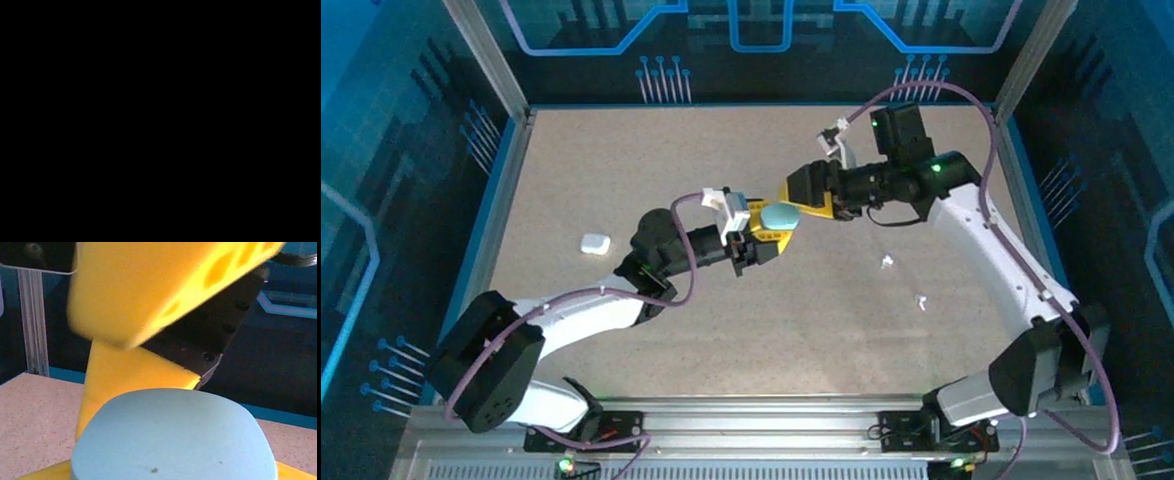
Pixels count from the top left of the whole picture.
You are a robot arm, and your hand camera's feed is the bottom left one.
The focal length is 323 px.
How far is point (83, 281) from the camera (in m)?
0.066
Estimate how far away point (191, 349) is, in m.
0.164
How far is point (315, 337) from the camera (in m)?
0.617
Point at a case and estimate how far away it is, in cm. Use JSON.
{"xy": [172, 477], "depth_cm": 5.0}
